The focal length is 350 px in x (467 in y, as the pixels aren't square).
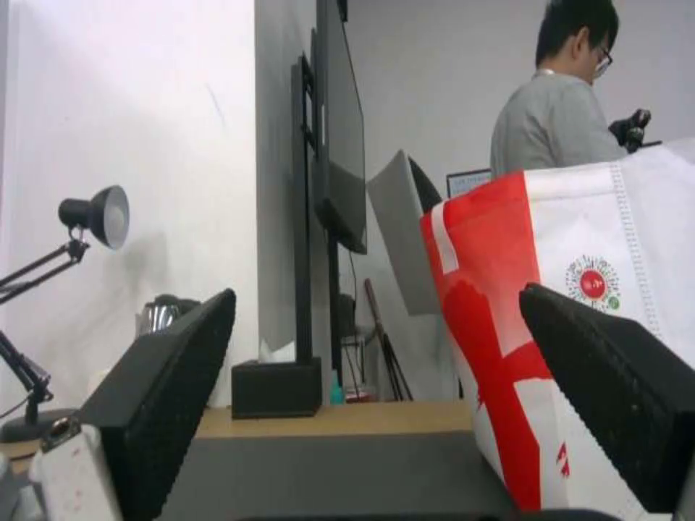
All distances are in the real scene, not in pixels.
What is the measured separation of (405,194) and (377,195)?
0.272 meters

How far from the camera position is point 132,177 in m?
1.072

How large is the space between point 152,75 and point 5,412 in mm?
895

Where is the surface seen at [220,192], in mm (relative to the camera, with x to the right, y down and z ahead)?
(-375, -152, 1022)

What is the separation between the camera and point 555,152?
1011 millimetres

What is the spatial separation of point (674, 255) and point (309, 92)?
1.063 meters

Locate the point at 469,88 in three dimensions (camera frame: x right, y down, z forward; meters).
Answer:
(1.120, -1.212, 3.263)

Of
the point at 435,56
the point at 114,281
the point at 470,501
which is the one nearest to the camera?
the point at 470,501

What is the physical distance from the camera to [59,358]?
1.054 m

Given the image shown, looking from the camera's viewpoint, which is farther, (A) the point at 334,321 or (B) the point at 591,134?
(A) the point at 334,321

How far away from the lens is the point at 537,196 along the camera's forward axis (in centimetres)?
35.6

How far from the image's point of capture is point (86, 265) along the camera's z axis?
1.070 metres

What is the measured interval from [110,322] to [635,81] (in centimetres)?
400.2

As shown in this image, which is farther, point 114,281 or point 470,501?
point 114,281

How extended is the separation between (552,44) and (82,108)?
5.067ft

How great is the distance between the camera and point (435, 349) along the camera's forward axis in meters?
3.488

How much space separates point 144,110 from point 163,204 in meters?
0.242

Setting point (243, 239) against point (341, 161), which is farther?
point (341, 161)

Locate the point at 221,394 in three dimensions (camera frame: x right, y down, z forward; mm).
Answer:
(-356, 279, 982)

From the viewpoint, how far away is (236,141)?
102.7 centimetres

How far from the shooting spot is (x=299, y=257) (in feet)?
3.608

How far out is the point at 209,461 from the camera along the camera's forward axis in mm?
600

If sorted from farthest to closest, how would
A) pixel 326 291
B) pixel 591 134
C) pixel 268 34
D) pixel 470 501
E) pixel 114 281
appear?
pixel 326 291 > pixel 268 34 > pixel 114 281 > pixel 591 134 > pixel 470 501
